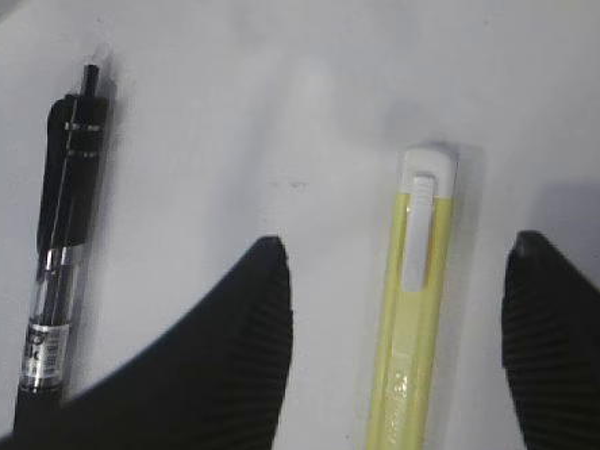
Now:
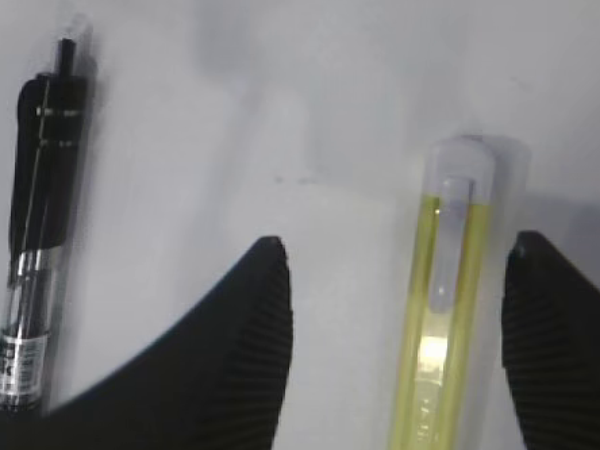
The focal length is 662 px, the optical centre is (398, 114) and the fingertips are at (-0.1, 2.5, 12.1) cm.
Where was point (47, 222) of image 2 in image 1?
[72, 224]
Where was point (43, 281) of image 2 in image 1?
[67, 275]
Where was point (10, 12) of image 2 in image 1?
[40, 43]
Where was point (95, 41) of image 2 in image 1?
[115, 67]
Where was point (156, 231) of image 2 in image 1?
[168, 229]
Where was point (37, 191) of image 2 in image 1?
[63, 196]
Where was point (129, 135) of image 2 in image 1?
[144, 147]
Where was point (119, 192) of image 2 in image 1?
[135, 196]
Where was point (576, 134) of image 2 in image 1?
[524, 138]
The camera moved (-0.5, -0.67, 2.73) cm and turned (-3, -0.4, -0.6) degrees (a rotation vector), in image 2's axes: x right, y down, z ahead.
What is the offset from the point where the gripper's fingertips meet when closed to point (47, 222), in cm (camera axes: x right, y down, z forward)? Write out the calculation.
Same point in image 1: (72, 224)
Lens distortion: small
With the camera's turn undone = (72, 224) rotated by (3, 0.4, 0.6) degrees = (79, 185)
Shift in y = 185 − 222 = -37 px
Pixels from centre = 185 − 114 = 71 px
Depth = (focal length × move down − pixels from centre × move ahead) ÷ shift = (662 × (-0.67) − 71 × 2.73) ÷ (-37) = (-443.54 − 193.83) ÷ (-37) = -637.37 ÷ (-37) = 17.2 cm
Right of the camera = (x − centre x) × depth ÷ focal length = (47 − 398) × 17.2 ÷ 662 = -9.1 cm
Down from the camera = (y − centre y) × depth ÷ focal length = (222 − 114) × 17.2 ÷ 662 = 2.8 cm
Offset = (right, down, depth) − fingertips = (-9.1, 2.8, 17.2) − (-0.1, 2.5, 12.1) = (-9.0, 0.3, 5.1) cm
Would the fingertips close on that exact spot? no
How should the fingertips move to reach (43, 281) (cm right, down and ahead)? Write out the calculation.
Same point in image 1: (67, 275)
Lens distortion: small
With the camera's turn undone = (67, 275) rotated by (3, 0.4, 0.6) degrees = (75, 235)
Shift in y = 235 − 281 = -46 px
Pixels from centre = 235 − 114 = 121 px
Depth = (focal length × move down − pixels from centre × move ahead) ÷ shift = (662 × (-0.67) − 121 × 2.73) ÷ (-46) = (-443.54 − 330.33) ÷ (-46) = -773.87 ÷ (-46) = 16.8 cm
Right of the camera = (x − centre x) × depth ÷ focal length = (43 − 398) × 16.8 ÷ 662 = -9.0 cm
Down from the camera = (y − centre y) × depth ÷ focal length = (281 − 114) × 16.8 ÷ 662 = 4.2 cm
Offset = (right, down, depth) − fingertips = (-9.0, 4.2, 16.8) − (-0.1, 2.5, 12.1) = (-8.9, 1.7, 4.7) cm
Would the fingertips close on that exact spot? no
